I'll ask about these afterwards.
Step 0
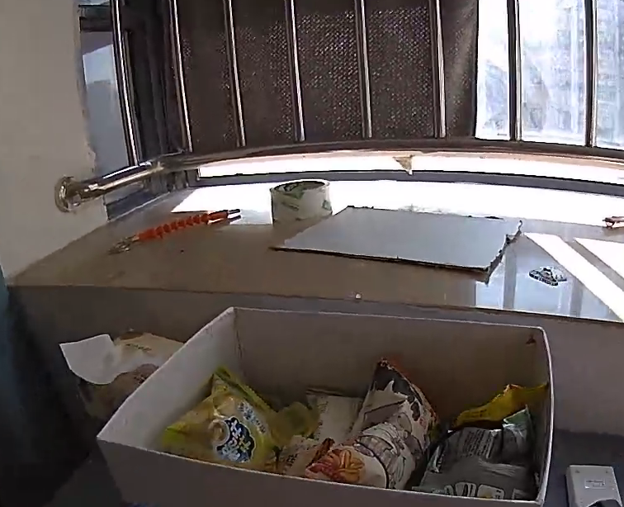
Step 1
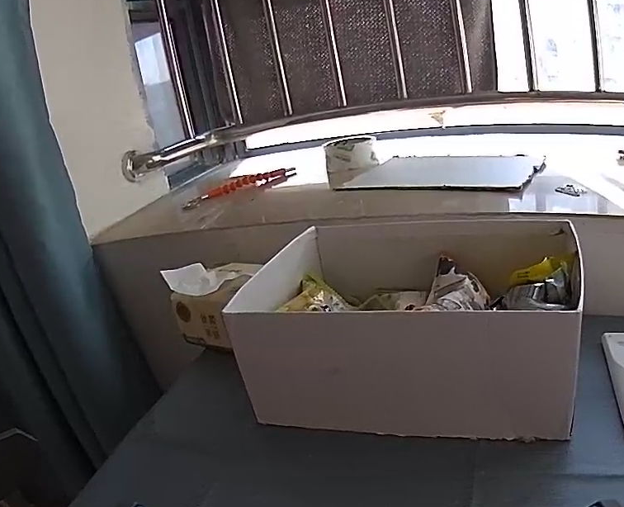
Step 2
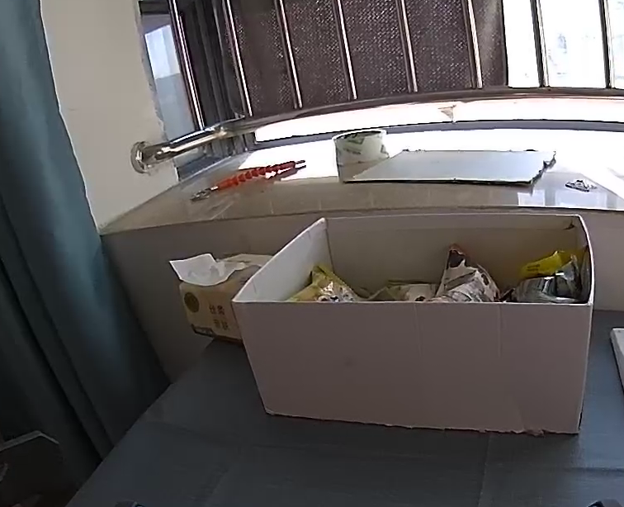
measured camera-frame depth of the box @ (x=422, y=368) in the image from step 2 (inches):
14.8
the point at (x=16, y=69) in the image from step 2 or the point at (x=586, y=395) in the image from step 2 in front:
point at (x=586, y=395) in the image from step 2
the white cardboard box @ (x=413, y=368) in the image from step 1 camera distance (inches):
14.7
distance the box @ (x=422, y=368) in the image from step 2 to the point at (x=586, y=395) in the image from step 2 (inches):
6.3
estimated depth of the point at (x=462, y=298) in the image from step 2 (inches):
16.7
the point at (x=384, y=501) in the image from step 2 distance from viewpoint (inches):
13.1
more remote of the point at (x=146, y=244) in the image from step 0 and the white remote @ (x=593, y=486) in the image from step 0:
point at (x=146, y=244) in the image from step 0
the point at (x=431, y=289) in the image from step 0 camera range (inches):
19.0
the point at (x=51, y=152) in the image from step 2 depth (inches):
26.7
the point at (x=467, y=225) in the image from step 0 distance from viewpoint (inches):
26.0
